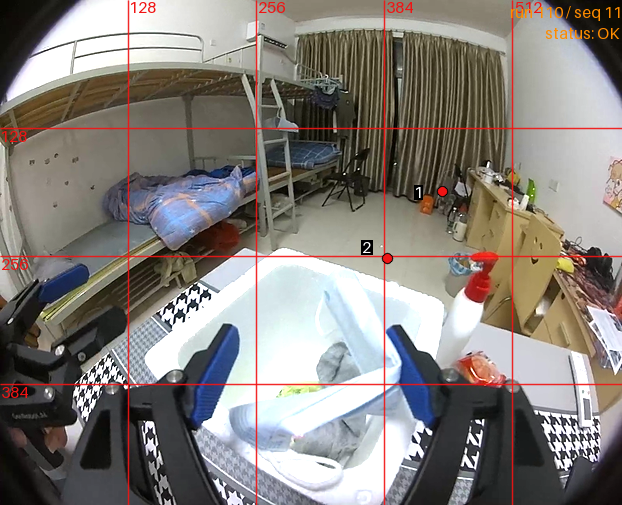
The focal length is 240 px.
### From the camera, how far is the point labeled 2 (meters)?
1.9 meters

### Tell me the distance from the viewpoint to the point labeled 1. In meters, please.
2.7 meters

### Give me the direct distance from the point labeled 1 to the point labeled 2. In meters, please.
1.7 meters

